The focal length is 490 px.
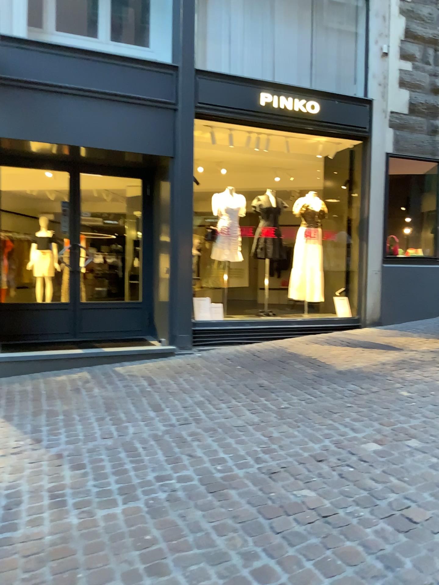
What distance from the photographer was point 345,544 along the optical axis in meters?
1.85

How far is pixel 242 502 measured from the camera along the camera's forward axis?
86.4 inches

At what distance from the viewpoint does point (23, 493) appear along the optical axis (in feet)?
7.78

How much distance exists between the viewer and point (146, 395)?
4.02 metres

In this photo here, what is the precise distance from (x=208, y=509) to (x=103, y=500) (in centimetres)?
51

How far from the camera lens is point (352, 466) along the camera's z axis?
8.23 ft

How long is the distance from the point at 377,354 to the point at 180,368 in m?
2.00

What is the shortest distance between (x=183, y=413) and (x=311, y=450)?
1.09 metres

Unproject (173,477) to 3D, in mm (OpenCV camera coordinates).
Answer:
(-228, 976, 2480)

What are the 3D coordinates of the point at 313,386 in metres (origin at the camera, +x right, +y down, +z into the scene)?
(0.79, 0.83, 4.05)

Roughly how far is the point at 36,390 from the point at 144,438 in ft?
5.36

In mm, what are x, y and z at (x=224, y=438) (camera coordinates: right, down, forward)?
(34, 938, 2992)

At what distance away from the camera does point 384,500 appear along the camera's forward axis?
214cm

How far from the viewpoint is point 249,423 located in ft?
10.7

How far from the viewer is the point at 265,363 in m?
4.97

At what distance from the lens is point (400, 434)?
9.43 ft
